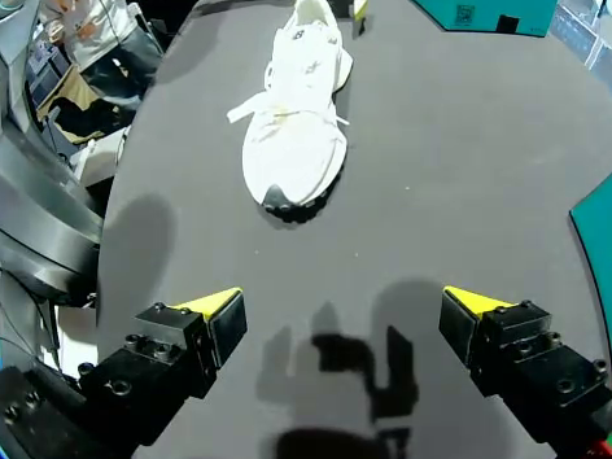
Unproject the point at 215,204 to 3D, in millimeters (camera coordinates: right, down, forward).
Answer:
(-105, -27, 308)

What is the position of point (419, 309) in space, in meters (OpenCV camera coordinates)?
(0.098, 0.074, 0.224)

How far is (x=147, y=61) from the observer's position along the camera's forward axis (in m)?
0.941

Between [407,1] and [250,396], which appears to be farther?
[407,1]

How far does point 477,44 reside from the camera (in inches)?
13.50

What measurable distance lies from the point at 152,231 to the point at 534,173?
18.89 inches

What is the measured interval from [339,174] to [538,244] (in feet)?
0.773

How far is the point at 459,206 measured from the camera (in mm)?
249

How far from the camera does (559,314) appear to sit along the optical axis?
18.0cm

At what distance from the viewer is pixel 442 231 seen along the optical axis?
244 millimetres

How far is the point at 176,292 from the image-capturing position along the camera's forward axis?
0.275 metres

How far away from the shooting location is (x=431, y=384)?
0.196 m

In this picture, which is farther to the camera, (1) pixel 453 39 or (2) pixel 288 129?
(1) pixel 453 39

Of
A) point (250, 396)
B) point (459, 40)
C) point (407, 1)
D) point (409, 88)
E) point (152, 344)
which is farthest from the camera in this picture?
point (407, 1)

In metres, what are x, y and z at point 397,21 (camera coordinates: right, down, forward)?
(0.169, -0.404, 0.401)

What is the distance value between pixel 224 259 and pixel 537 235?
33.5 centimetres

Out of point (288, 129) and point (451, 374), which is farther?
point (288, 129)

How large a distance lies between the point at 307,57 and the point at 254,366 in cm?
33.0

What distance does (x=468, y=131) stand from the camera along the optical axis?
11.00 inches

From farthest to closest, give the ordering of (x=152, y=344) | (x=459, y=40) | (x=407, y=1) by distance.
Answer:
1. (x=407, y=1)
2. (x=459, y=40)
3. (x=152, y=344)

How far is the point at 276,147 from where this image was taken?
0.819ft

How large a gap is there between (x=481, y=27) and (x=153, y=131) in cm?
64.4

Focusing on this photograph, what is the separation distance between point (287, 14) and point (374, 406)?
2.277ft
